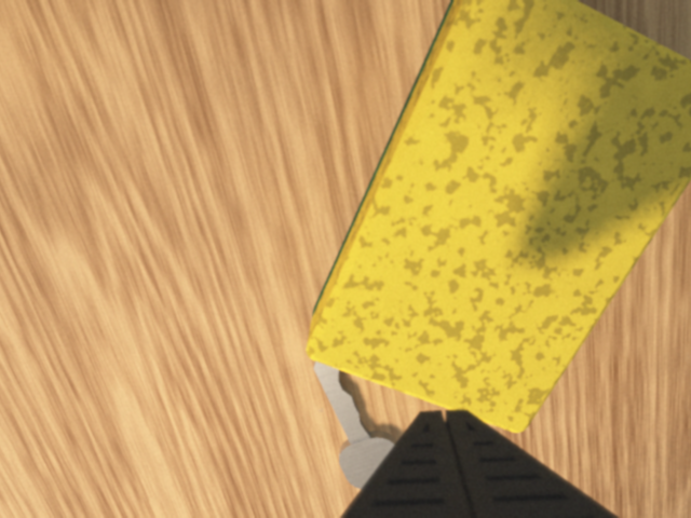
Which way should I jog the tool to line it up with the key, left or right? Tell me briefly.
Hmm, left.

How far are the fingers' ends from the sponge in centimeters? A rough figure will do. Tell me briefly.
roughly 5 cm

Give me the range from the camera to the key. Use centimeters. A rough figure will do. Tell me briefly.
I'd say 18 cm.

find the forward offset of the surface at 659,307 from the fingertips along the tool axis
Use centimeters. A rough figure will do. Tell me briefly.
6 cm ahead.

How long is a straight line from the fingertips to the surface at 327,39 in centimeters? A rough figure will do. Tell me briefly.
Close to 9 cm.

